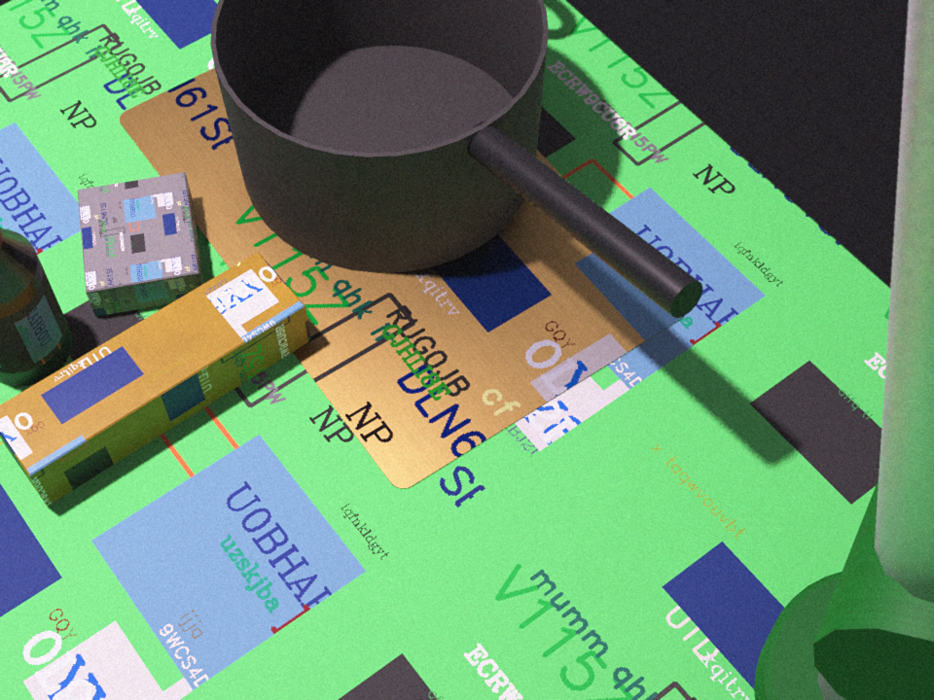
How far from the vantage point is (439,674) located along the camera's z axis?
0.746m

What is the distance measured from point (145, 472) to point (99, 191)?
190 millimetres

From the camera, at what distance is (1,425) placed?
781 mm

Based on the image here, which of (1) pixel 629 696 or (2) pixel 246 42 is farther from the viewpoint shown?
(2) pixel 246 42

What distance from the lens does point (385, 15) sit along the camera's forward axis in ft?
3.144

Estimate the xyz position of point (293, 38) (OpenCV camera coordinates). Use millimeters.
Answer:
(-116, -208, 942)

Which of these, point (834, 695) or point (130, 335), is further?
point (130, 335)

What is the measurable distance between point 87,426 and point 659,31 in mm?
1630

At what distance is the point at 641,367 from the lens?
2.779ft

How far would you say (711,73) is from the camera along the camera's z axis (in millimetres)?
2182

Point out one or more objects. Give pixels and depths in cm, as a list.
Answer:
- pot (398, 105): 95.3 cm

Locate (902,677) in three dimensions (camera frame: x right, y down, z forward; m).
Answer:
(0.178, 0.134, 0.579)

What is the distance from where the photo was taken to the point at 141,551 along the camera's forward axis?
784 mm

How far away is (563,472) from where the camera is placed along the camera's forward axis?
81.0 centimetres

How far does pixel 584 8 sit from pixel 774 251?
57.00 inches

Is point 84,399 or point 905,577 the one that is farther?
point 84,399

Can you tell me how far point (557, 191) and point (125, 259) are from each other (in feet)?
0.904

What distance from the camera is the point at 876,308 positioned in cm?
86.9
